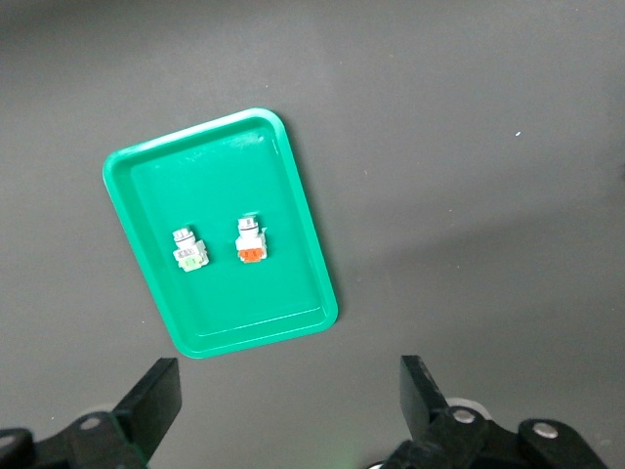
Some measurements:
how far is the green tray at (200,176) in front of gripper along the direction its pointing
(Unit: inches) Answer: The green tray at (200,176) is 15.3 in ahead.
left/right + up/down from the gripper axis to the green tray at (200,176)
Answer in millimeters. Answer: Move the gripper 155 mm left and 118 mm up.
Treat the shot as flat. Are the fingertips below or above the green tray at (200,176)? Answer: In the shot, the fingertips are below the green tray at (200,176).
